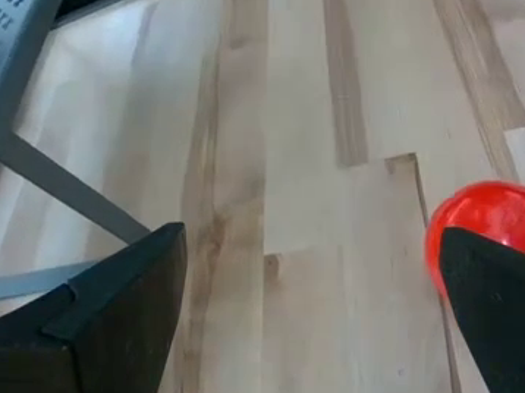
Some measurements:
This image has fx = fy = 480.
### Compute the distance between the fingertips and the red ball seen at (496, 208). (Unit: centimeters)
10.0 cm

